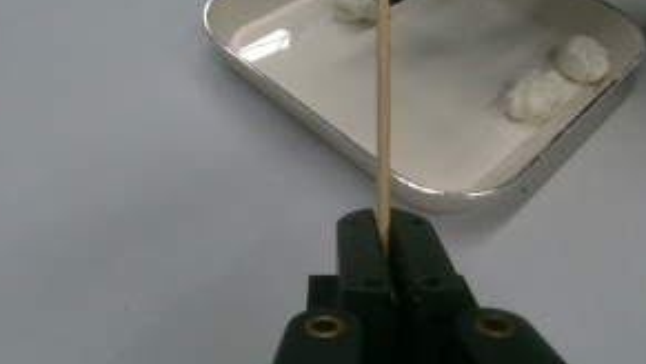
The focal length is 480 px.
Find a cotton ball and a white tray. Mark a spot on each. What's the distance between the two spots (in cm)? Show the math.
Cotton ball: at (582, 61), depth ≈ 20.7 cm
White tray: at (482, 23), depth ≈ 23.5 cm
Gap in the image plane ≈ 4.4 cm
Depth gap = 23.5 − 20.7 = 2.8 cm
Straight-line distance = √(gap in the image plane² + depth gap²) = √(4.4² + 2.8²) = 5.2 cm
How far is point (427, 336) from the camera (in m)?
0.072
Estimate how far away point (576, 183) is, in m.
0.183
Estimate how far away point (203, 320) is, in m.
0.145
